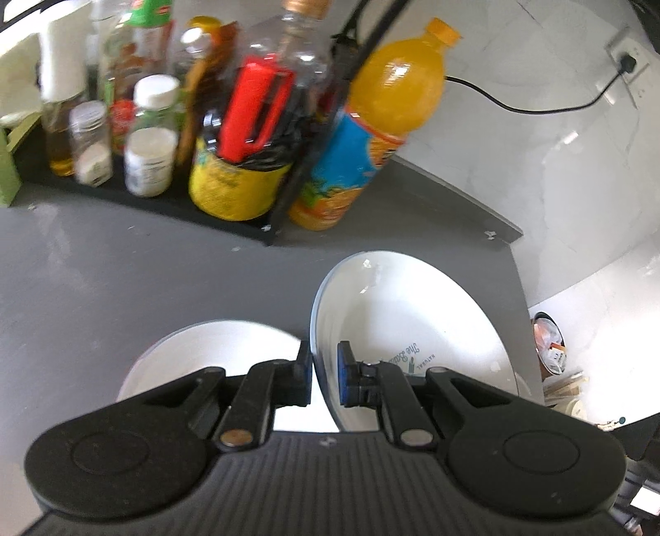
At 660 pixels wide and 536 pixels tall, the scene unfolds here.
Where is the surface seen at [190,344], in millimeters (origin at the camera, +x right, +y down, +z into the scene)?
(-115, 58, 238)

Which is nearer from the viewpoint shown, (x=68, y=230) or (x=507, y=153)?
(x=68, y=230)

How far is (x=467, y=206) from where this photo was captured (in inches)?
22.22

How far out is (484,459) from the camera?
0.05m

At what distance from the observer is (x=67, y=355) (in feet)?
0.65

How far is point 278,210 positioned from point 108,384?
0.771ft

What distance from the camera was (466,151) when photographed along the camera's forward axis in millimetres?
463

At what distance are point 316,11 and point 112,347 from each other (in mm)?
327

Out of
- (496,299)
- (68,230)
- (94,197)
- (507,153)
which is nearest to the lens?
(68,230)

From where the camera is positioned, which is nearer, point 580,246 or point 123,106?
point 123,106

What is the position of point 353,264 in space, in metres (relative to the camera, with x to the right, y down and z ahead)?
(0.017, -0.007, 0.195)

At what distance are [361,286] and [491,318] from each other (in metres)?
0.41

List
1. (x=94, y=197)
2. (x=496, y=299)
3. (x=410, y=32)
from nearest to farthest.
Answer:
(x=94, y=197) → (x=410, y=32) → (x=496, y=299)

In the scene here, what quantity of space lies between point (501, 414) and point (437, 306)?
163mm

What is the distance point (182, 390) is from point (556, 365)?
41.57 inches

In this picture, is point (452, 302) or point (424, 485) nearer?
point (424, 485)

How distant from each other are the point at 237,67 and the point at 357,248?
0.906 feet

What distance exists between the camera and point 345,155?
0.28 meters

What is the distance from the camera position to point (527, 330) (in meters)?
0.55

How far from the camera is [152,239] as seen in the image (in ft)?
0.94

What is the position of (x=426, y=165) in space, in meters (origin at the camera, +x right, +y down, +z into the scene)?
(0.177, -0.194, 0.503)

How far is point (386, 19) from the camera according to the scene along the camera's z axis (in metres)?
0.17

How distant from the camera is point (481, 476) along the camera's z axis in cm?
4.5
